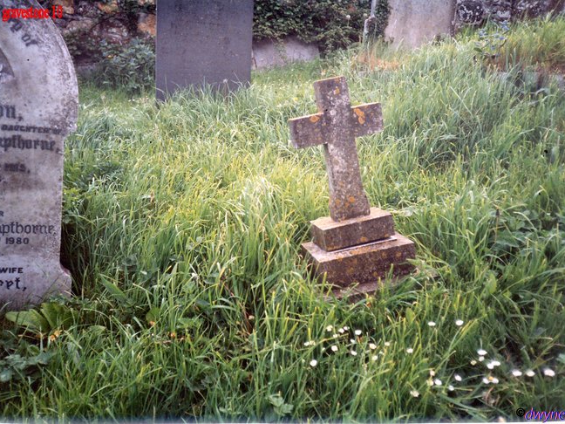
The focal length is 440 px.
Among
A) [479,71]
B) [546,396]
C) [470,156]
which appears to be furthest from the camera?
[479,71]

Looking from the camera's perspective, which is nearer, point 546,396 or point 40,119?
point 546,396

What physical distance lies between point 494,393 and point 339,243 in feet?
2.73

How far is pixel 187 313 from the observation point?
187 centimetres

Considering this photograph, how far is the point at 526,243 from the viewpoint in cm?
198

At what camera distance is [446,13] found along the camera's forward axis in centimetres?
473

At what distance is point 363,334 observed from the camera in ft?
5.86

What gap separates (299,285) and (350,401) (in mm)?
517

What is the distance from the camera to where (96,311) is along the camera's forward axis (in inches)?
75.6

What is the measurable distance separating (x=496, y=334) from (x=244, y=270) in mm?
1067

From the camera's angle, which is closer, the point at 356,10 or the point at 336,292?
the point at 336,292

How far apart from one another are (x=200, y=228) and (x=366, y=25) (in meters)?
2.97

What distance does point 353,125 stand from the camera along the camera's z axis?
2.09 metres

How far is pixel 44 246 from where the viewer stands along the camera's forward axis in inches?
84.7

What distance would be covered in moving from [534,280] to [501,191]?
1.96 ft

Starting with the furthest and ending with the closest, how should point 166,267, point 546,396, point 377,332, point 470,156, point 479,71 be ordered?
1. point 479,71
2. point 470,156
3. point 166,267
4. point 377,332
5. point 546,396

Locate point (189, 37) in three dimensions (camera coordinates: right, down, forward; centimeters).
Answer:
(-85, -160, 405)

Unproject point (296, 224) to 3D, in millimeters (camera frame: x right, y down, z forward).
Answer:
(75, 66, 2281)

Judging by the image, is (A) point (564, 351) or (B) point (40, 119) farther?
(B) point (40, 119)

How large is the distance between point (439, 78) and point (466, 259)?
6.23 feet

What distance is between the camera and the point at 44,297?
7.04ft

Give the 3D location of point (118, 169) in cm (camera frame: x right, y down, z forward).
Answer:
(-105, -27, 281)

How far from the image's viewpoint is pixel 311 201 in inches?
93.9
